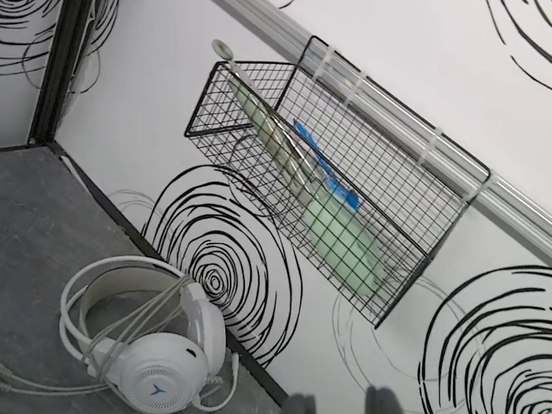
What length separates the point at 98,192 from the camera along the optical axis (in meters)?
0.858

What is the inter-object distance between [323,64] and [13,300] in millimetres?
474

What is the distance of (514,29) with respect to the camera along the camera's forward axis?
42.9cm

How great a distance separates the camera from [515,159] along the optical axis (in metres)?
0.460

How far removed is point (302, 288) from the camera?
682 mm

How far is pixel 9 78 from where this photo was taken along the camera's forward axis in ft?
2.647

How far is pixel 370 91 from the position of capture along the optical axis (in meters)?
0.503

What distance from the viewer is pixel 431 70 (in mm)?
491

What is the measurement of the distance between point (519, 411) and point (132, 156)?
691mm

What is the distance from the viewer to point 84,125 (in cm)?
88.3

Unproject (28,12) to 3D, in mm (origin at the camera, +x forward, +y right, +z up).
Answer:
(753, -389, 296)

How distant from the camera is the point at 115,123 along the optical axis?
839 mm

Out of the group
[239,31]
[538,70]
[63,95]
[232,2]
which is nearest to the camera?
[538,70]

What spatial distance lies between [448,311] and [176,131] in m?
0.492

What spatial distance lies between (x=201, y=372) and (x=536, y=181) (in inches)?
17.05

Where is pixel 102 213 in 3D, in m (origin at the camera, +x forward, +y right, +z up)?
(0.800, -0.279, -0.005)

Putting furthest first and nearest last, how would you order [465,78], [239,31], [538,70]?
[239,31] > [465,78] > [538,70]

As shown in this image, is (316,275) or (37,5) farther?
(37,5)

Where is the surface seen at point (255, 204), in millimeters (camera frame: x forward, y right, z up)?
(706, -27, 6)

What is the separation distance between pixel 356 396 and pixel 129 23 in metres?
0.664

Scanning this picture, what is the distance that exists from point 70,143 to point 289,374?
0.570 metres

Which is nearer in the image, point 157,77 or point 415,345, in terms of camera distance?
point 415,345

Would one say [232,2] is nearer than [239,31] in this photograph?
Yes
